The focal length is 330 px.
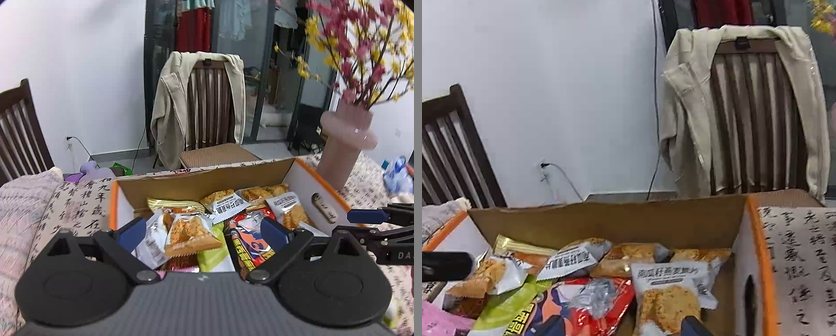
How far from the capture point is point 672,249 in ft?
0.988

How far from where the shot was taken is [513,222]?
34.2cm

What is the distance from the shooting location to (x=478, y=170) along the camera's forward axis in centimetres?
103.2

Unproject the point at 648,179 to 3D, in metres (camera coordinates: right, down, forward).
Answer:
(0.106, 0.062, 1.746)

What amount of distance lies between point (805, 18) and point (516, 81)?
1.538 metres

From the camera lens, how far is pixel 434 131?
870 mm

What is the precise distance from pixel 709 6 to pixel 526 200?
102.9 centimetres

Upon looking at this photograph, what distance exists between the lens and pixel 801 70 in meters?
0.866

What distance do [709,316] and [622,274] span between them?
80 millimetres

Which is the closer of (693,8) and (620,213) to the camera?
(620,213)

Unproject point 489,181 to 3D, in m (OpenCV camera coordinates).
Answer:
(-0.470, 0.027, 1.048)

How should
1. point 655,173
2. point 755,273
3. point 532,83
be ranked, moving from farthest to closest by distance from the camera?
point 655,173 > point 532,83 > point 755,273

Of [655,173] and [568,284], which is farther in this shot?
[655,173]

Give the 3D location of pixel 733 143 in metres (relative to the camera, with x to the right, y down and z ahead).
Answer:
(0.320, -0.086, 0.986)

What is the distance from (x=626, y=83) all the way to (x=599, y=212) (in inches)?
53.19

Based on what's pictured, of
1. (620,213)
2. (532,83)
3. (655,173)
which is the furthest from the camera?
(655,173)

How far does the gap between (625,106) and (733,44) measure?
791 millimetres

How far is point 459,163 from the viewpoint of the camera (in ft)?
3.120

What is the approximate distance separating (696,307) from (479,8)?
1.317 m

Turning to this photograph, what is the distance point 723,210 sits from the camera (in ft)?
0.924

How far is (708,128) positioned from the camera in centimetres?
94.4

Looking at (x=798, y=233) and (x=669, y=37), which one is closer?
(x=798, y=233)

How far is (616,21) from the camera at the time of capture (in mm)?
1483
